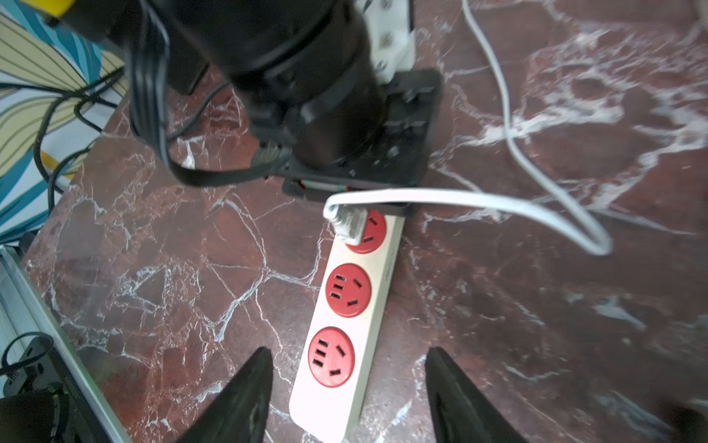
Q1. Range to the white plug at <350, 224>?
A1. Around 17.5cm

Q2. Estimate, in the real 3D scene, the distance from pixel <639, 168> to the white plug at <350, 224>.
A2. Around 20.9cm

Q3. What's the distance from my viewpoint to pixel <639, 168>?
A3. Around 17.6cm

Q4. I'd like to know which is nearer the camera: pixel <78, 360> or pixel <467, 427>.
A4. Pixel <467, 427>

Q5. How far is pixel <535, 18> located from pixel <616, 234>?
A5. Around 19.1cm

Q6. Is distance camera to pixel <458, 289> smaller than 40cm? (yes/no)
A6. Yes

